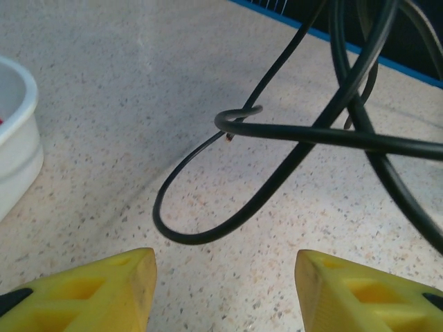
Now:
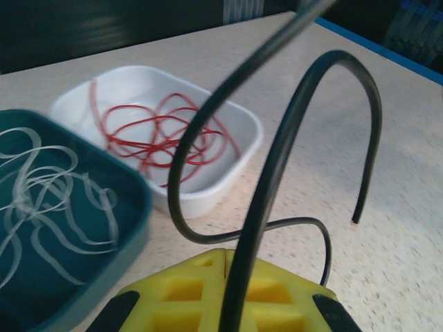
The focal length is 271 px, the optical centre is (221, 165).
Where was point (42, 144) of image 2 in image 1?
out of view
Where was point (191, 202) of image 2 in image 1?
out of view
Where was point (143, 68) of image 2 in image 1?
out of view
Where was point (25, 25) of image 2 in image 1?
out of view
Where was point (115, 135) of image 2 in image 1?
out of view
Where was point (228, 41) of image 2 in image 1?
out of view
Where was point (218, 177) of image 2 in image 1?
out of view
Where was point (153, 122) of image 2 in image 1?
out of view
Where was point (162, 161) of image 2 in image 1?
out of view
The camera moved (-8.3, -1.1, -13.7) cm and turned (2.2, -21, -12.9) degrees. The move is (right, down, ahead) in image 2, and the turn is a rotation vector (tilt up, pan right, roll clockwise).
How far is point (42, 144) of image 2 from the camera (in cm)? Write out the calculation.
Match in image 1: out of view, so can't triangulate
Depth by eye ≈ 33.6 cm
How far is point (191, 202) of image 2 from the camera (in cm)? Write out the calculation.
Match in image 1: out of view, so can't triangulate
Depth by eye ≈ 25.9 cm
